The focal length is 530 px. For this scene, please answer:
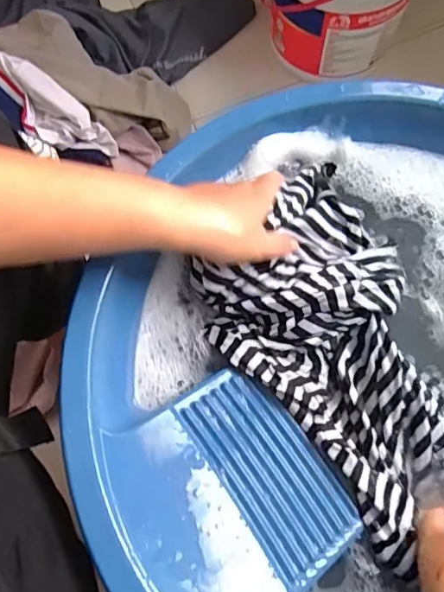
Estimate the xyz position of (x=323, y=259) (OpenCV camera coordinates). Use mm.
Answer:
(90, -34, 474)

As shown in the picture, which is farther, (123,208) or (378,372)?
(378,372)

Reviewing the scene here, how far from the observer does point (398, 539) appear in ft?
1.361

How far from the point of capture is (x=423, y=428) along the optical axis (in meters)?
0.433

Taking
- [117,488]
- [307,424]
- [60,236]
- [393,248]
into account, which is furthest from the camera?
[393,248]

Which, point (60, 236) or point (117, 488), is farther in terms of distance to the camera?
point (117, 488)

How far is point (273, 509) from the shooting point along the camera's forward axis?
40.7 centimetres

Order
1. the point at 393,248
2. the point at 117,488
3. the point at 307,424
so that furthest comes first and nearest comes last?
the point at 393,248, the point at 307,424, the point at 117,488

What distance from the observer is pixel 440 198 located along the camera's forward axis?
480mm

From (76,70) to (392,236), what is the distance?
25.84 inches

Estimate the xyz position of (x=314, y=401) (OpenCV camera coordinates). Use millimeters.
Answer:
(73, 81, 433)

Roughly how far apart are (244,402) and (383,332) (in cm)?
12.9

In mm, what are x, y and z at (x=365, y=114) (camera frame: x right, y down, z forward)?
(132, -168, 476)

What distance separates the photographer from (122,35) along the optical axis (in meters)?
0.965

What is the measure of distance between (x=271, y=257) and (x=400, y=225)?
5.40 inches

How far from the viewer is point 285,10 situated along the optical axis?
0.809 m

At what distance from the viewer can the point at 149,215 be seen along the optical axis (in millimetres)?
350

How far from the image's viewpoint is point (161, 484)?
0.385 meters

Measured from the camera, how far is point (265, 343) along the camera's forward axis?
452mm

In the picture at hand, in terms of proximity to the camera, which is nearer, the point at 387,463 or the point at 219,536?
the point at 219,536

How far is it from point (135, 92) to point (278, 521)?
0.714m

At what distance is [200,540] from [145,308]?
182 millimetres

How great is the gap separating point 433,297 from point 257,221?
174 millimetres
